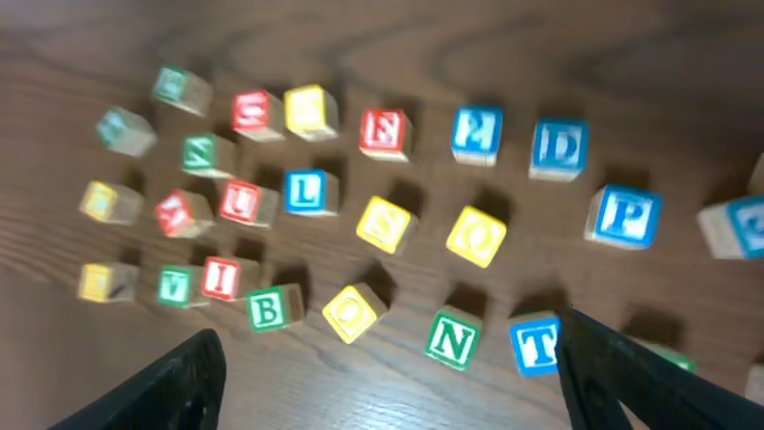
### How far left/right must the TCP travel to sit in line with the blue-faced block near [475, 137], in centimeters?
Close to 6.3 cm right.

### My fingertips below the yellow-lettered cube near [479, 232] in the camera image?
Yes.

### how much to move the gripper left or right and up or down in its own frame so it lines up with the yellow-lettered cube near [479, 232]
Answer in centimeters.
Shift 6.4 cm right and 4.2 cm down.

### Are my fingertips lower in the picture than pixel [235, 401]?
No.

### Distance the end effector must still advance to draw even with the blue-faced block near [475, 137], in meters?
The blue-faced block near [475, 137] is 0.180 m ahead.

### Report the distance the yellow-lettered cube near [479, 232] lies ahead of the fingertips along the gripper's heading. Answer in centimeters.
It's 14.8 cm.

